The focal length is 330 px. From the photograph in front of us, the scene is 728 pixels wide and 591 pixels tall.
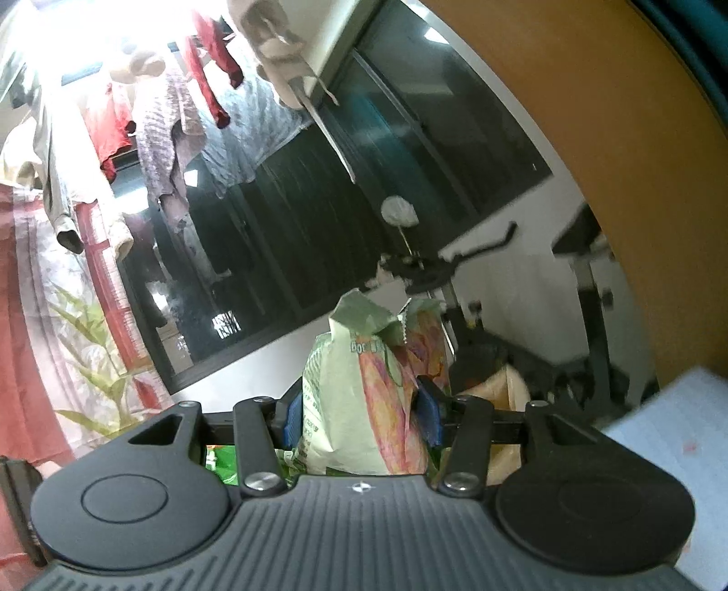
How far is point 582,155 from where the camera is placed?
442 millimetres

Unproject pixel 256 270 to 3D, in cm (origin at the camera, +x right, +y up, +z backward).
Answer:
(-50.4, 14.3, -158.6)

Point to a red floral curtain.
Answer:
(44, 319)

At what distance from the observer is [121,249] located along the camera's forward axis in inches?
34.97

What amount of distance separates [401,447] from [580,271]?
0.942 m

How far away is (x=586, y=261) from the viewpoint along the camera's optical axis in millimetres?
792

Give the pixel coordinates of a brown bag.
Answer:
[506,395]

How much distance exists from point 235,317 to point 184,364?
1.062ft

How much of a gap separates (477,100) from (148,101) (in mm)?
1247

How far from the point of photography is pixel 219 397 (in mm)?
1213

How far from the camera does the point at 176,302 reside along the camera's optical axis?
4.571ft

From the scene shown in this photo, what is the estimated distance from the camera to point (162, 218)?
4.772ft

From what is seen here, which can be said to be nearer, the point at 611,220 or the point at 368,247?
the point at 611,220

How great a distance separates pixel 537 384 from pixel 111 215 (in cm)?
143.6

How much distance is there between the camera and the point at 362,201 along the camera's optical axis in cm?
193.4

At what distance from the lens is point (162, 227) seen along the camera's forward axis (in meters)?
1.454

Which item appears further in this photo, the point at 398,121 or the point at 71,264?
the point at 398,121

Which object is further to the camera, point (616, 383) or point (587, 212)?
point (616, 383)

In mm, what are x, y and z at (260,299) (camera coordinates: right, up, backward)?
(-469, 2, -1547)
